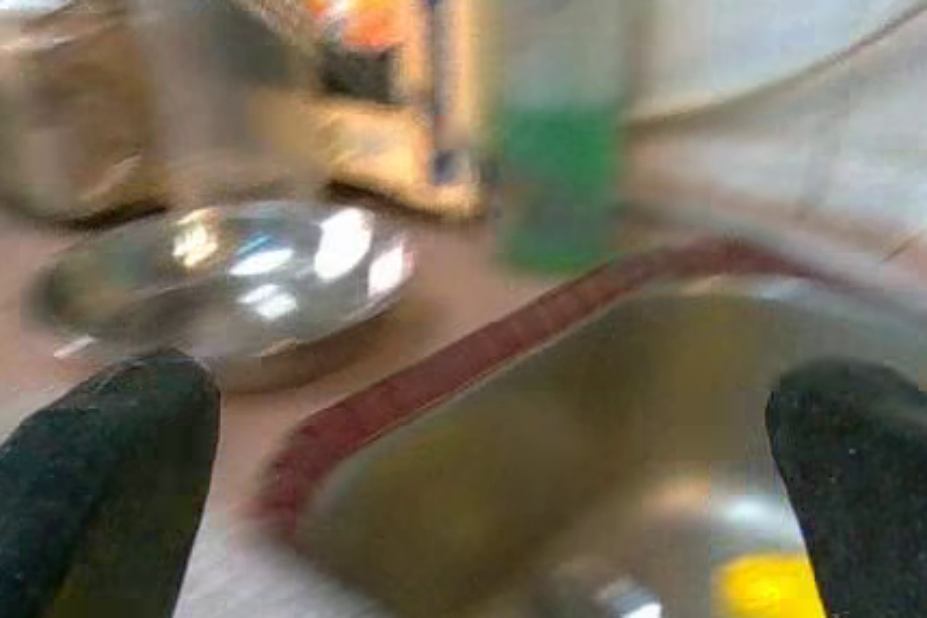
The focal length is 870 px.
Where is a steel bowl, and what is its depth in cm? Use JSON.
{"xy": [258, 286], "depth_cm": 41.3}
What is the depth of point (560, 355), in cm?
40.7
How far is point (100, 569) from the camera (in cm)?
6.8
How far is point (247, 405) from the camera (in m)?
0.325
